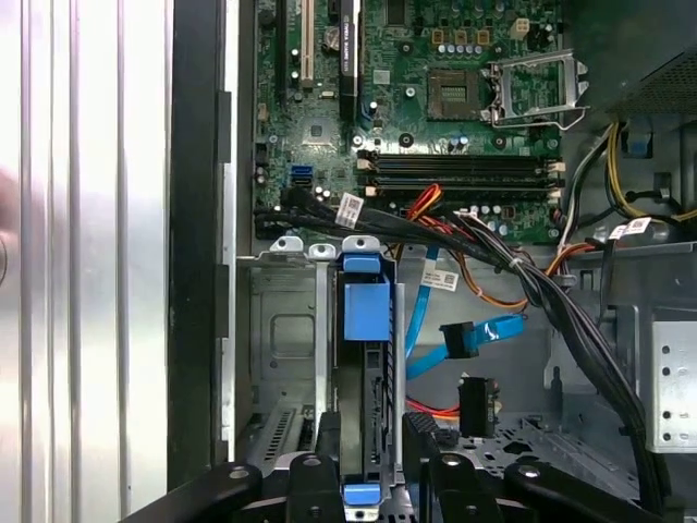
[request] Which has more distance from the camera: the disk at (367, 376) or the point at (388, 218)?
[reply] The point at (388, 218).
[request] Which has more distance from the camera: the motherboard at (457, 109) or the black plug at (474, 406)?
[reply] The motherboard.
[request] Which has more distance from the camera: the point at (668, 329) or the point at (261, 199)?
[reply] The point at (261, 199).
